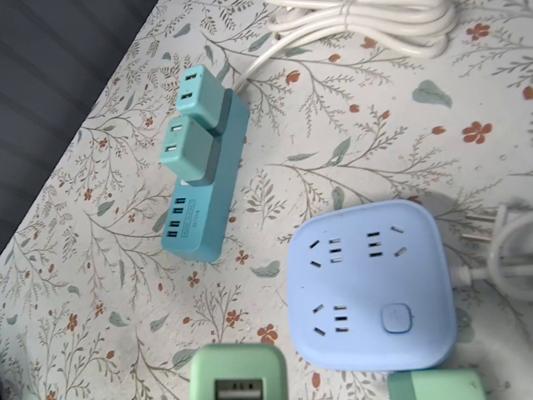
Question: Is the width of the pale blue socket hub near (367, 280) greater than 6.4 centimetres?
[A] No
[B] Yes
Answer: B

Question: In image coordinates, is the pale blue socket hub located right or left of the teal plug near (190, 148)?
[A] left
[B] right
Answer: B

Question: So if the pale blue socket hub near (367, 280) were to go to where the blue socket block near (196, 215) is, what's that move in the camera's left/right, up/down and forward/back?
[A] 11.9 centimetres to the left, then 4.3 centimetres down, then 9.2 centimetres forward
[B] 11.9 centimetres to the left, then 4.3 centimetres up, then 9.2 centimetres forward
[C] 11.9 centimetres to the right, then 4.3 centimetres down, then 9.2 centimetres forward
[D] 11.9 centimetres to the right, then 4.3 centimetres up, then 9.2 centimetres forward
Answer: B

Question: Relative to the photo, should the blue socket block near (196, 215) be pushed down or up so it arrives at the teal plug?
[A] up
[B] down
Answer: A

